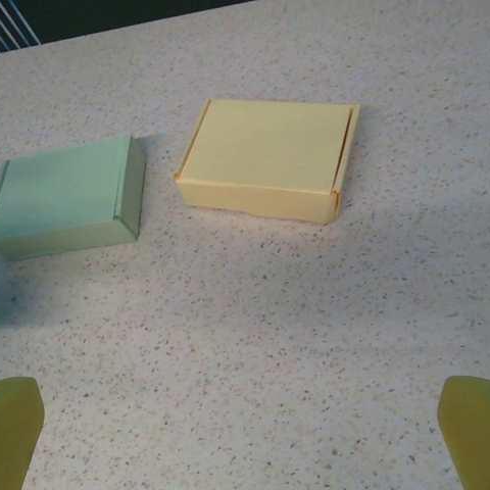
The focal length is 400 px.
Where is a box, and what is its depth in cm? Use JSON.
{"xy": [268, 158], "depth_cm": 35.6}
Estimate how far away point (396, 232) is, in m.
0.342
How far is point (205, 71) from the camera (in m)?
0.495
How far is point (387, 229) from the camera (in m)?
0.344
